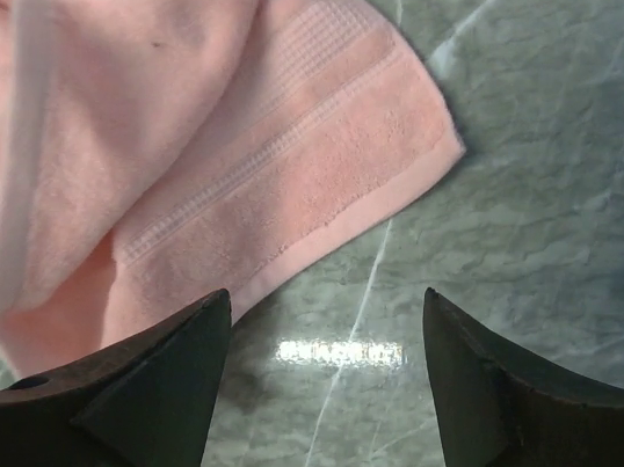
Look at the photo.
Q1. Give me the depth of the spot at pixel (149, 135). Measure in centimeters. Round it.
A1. 22 centimeters

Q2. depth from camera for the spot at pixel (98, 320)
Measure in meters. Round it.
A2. 0.24 meters

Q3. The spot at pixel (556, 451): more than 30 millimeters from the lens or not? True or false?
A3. true

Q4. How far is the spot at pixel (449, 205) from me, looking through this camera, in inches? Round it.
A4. 9 inches

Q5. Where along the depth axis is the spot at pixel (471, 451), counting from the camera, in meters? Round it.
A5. 0.09 meters

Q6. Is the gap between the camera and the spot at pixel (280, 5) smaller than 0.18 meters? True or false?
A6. false

